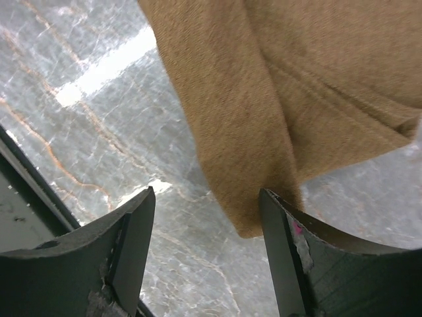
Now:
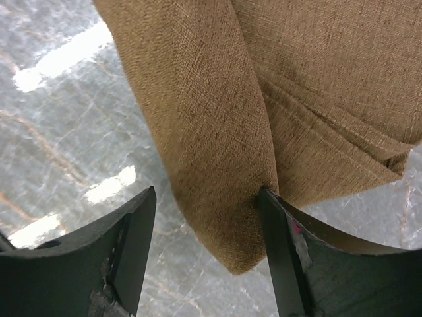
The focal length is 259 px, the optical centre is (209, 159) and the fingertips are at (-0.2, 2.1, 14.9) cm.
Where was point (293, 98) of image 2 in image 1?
[305, 72]
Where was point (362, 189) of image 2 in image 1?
[374, 154]
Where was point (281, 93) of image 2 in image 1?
[293, 68]
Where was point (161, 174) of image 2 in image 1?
[190, 145]
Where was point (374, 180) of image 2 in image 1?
[385, 145]
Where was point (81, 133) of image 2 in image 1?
[123, 108]
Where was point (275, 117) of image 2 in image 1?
[289, 89]
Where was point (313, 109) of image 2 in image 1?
[324, 82]
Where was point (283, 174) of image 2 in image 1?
[298, 142]
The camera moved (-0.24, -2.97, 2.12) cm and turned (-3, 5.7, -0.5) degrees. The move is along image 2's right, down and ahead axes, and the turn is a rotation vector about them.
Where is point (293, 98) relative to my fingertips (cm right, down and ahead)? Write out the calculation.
Match in image 1: (305, 72)
Lens distortion: small
Without the rotation = (305, 72) rotated by (3, -5.7, 0.5) degrees = (279, 60)
Disparity in y = 60 - 98 = -38 px
Pixels from centre = 60 - 159 = -99 px
Depth = (focal length · move down - pixels from centre · move ahead) / disparity = (259 · (-2.97) - (-99) · 2.12) / (-38) = (-769.23 - (-209.88)) / (-38) = -559.35 / (-38) = 14.7 cm
Right of the camera = (x - centre x) · depth / focal length = (293 - 209) · 14.7 / 259 = 4.8 cm
Down from the camera = (y - centre y) · depth / focal length = (98 - 159) · 14.7 / 259 = -3.5 cm
Offset = (right, down, depth) - fingertips = (4.8, -3.5, 14.7) - (-0.2, 2.1, 14.9) = (5.0, -5.6, -0.2) cm
Between the fingers? no
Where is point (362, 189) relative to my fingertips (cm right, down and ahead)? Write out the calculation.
Match in image 1: (374, 154)
Lens distortion: small
Without the rotation = (374, 154) rotated by (3, -5.7, 0.5) degrees = (340, 142)
Disparity in y = 142 - 189 = -47 px
Pixels from centre = 142 - 159 = -17 px
Depth = (focal length · move down - pixels from centre · move ahead) / disparity = (259 · (-2.97) - (-17) · 2.12) / (-47) = (-769.23 - (-36.04)) / (-47) = -733.19 / (-47) = 15.6 cm
Right of the camera = (x - centre x) · depth / focal length = (362 - 209) · 15.6 / 259 = 9.2 cm
Down from the camera = (y - centre y) · depth / focal length = (189 - 159) · 15.6 / 259 = 1.8 cm
Offset = (right, down, depth) - fingertips = (9.2, 1.8, 15.6) - (-0.2, 2.1, 14.9) = (9.4, -0.3, 0.7) cm
Between the fingers? no
